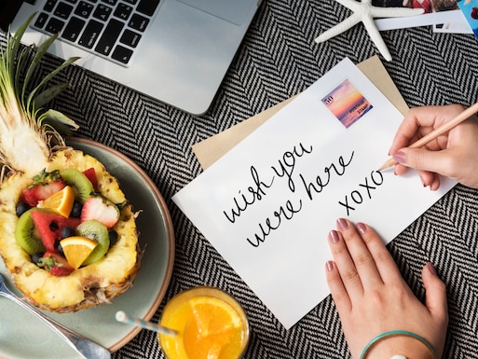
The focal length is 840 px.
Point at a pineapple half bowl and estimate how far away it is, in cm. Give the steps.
Pixel: (85, 276)
Edge pixels: (14, 175), (109, 300)
Size in the image = sqrt((109 - 14)^2 + (300 - 175)^2) = 157 px
Actual size: about 13.0 cm
Distance from the camera = focal length * actual size / size in the image = 840 * 13.0 / 157 = 69.6 cm
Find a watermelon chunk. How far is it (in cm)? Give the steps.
Pixel: (51, 227)
Edge pixels: (34, 224), (75, 227)
Size in the image = sqrt((75 - 34)^2 + (227 - 224)^2) = 41 px
Actual size: about 3.5 cm
Distance from the camera = focal length * actual size / size in the image = 840 * 3.5 / 41 = 71.7 cm
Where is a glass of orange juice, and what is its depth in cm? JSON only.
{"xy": [204, 333], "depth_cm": 73.7}
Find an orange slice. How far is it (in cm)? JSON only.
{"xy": [213, 328], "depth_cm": 73.8}
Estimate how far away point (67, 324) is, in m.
0.751
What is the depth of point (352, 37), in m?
0.815
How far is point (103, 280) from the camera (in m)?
0.697
